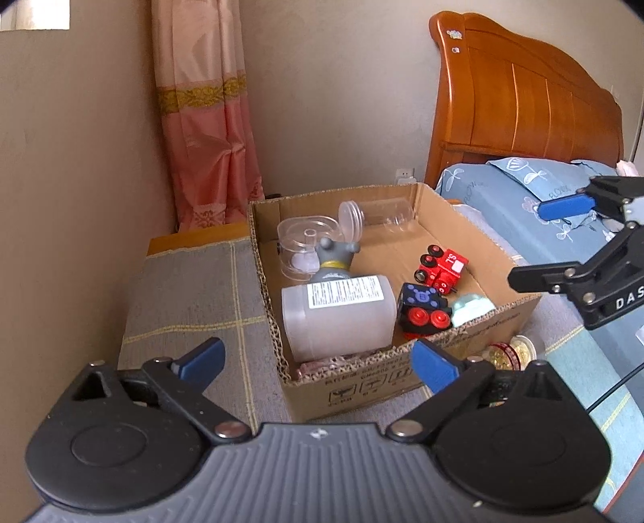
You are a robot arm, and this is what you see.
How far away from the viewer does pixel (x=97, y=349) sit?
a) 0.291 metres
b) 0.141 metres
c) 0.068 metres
a
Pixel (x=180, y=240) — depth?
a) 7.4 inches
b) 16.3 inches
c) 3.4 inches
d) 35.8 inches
b
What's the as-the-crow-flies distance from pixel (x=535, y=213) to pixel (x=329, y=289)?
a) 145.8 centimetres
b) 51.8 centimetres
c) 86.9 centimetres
c
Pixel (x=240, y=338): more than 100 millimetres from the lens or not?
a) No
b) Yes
b
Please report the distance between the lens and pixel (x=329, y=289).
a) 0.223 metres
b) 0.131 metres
a
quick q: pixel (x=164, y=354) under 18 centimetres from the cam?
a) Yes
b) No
b
